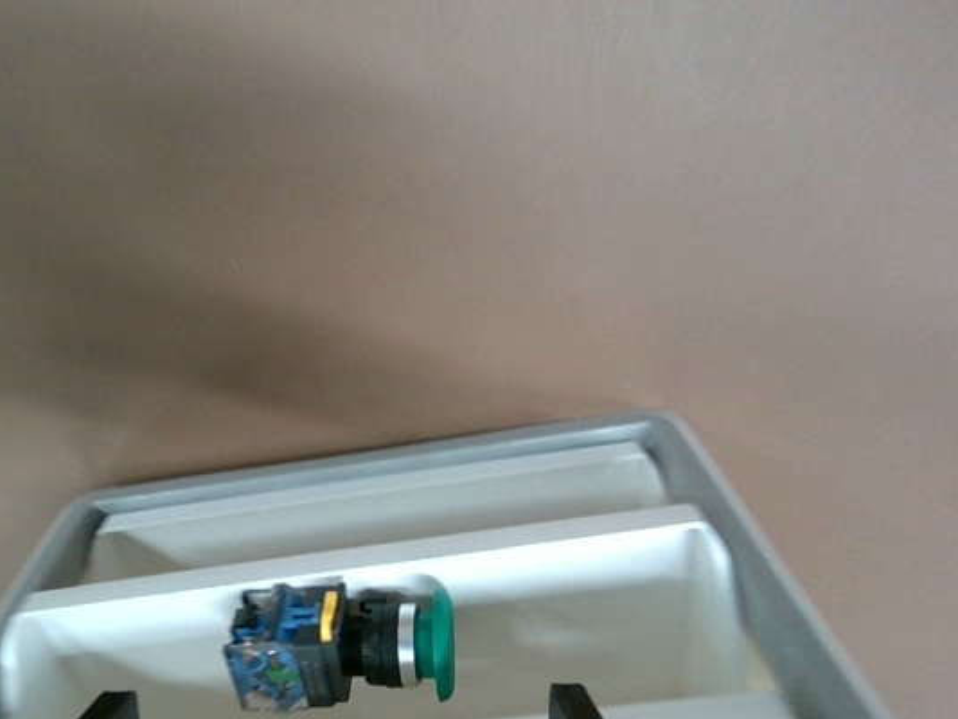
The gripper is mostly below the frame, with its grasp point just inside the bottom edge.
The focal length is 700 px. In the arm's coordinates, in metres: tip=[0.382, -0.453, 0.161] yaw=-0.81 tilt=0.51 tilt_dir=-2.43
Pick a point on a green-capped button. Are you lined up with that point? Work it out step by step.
Green-capped button: at (342, 649)
Going straight down, the gripper lands at: (375, 364)
Gap right in the picture ≈ -0.009 m
Gap up in the picture ≈ -0.050 m
Picture right, in the arm's axes = (cos(yaw), sin(yaw)) = (cos(-0.81), sin(-0.81)) = (0.689, -0.724)
Picture up, in the arm's axes = (-sin(yaw), cos(yaw)) = (0.724, 0.689)
Move = gap right · picture right + gap up · picture up = -0.009 · (0.689, -0.724) + (-0.050) · (0.724, 0.689) = (-0.042, -0.028) m
Target = tip + move = (0.382, -0.453) + (-0.042, -0.028) = (0.340, -0.481) m
Distance to move = √((-0.042)² + (-0.028)²) = 0.050 m
Lined up (within 0.02 m)? 0.050 ≥ 0.02, so no
